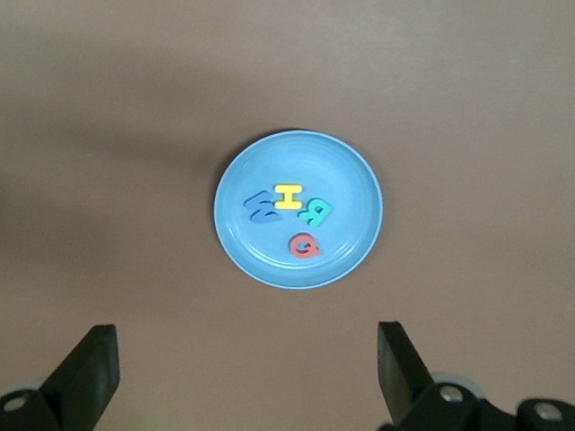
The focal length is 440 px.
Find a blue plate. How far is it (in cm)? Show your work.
Location: (296, 199)
Endpoints: (214, 209), (382, 209)
Span in the image = 382 - 214 = 168 px
Actual span ~ 19.7 cm
Depth = focal length * actual span / span in the image = 440 * 19.7 / 168 = 51.6 cm
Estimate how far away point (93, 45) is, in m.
0.49
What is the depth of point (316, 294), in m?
0.57
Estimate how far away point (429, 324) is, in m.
0.58
